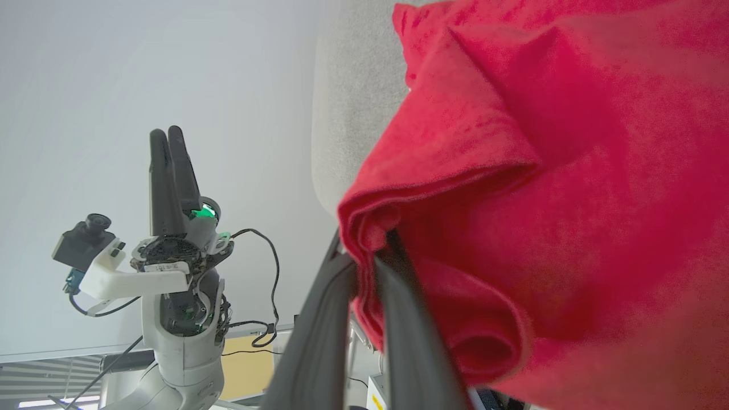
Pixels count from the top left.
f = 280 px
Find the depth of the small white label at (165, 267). Roughly 22.5 cm
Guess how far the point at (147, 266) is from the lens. Roughly 22.1 cm
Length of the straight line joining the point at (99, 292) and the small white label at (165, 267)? Roughly 4.9 cm
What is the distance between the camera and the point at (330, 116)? Roughly 40.9 cm
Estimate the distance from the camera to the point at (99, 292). Roughly 20.7 cm
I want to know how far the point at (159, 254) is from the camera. Roughly 22.5 cm
